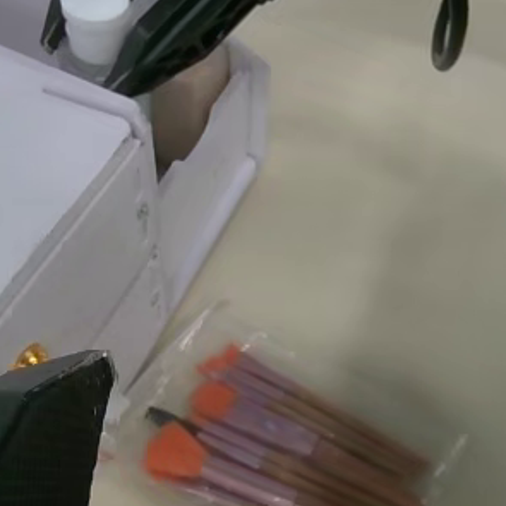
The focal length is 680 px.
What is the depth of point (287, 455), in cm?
27.1
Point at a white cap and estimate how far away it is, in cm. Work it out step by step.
Position in the image: (93, 0)
Edge pixels: (66, 19), (129, 19)
Size in the image = 129 - 66 = 63 px
True size ≈ 2.1 cm
Depth = focal length × true size / size in the image = 680 × 2.1 / 63 = 22.7 cm
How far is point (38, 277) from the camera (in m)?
0.180
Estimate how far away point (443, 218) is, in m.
0.358
